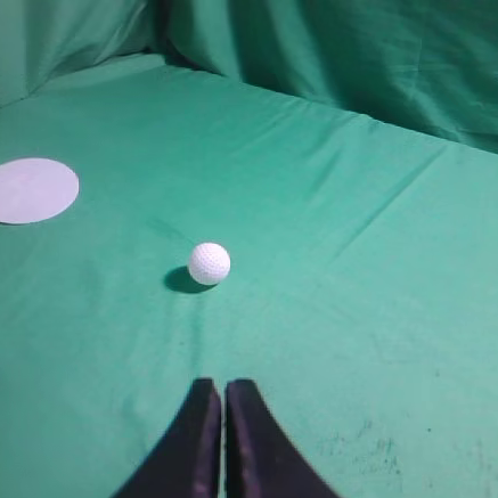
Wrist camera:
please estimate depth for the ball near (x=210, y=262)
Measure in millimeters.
520 millimeters

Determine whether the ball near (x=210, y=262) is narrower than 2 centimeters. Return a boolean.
False

